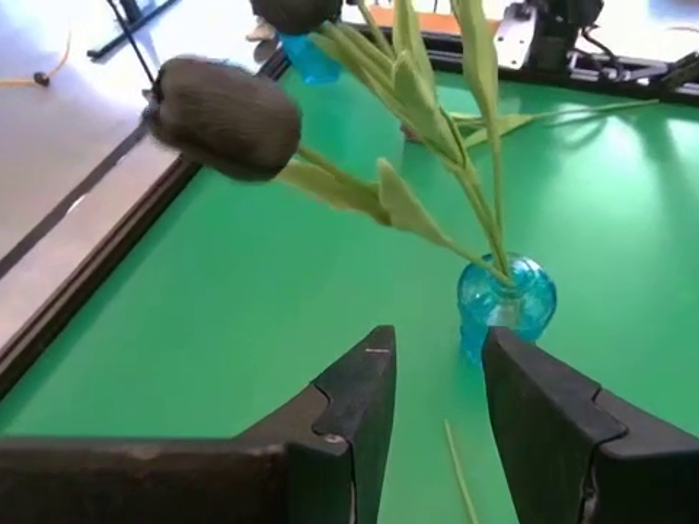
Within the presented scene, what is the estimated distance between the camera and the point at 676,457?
42mm

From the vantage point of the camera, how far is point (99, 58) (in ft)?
8.83

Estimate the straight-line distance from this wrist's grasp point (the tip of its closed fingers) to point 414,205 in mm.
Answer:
100

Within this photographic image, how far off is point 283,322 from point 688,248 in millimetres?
393

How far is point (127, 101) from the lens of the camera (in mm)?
2378

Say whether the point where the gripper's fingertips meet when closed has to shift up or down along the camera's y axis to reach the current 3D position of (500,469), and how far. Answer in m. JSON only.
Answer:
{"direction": "down", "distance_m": 0.130}

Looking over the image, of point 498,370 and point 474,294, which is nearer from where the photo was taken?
point 498,370

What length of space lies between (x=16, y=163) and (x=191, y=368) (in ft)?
7.28

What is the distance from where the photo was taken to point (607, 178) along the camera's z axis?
0.49 m

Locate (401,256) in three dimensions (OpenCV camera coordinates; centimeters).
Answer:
(5.2, -0.5, 46.7)

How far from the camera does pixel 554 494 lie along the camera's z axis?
0.07 meters

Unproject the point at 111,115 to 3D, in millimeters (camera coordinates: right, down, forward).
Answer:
(-1103, -683, 2318)

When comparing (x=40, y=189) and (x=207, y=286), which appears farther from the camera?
(x=40, y=189)

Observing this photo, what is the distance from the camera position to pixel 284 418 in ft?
0.21

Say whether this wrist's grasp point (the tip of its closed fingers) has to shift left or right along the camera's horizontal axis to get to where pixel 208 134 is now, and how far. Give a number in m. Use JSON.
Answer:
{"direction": "left", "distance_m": 0.061}

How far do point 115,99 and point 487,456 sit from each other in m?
2.57

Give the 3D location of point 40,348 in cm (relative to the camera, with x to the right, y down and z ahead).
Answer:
(-27.8, 7.9, 45.2)

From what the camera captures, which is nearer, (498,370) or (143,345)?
(498,370)

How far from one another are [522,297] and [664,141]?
0.36 m

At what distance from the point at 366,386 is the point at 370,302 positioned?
1.202ft

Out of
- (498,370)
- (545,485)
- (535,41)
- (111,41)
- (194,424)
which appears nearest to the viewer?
(545,485)

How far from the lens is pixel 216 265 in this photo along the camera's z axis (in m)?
0.49

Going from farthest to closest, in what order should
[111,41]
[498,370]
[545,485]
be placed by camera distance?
[111,41] → [498,370] → [545,485]

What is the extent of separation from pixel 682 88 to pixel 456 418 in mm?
512

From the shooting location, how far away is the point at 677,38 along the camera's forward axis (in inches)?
23.70

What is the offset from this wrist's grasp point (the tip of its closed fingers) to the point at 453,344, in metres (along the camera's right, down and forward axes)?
(0.069, 0.051, 0.291)

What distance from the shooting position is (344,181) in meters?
0.19
